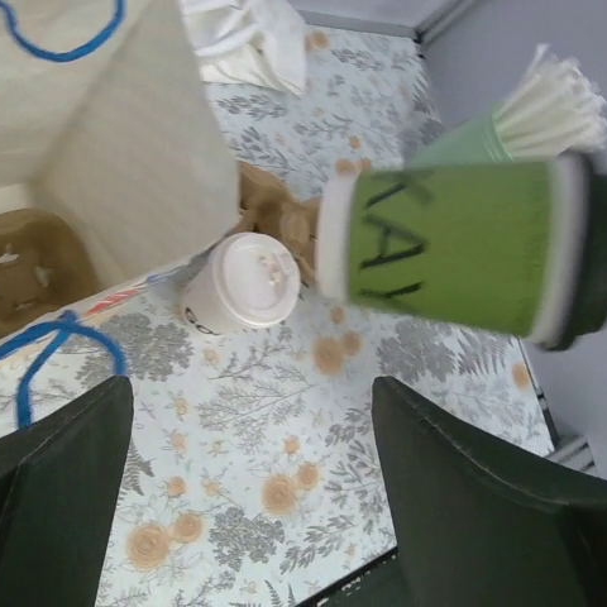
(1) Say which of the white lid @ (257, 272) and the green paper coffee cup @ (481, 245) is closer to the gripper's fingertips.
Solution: The green paper coffee cup.
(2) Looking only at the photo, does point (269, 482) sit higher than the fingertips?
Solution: No.
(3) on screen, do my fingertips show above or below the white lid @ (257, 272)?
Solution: Below.
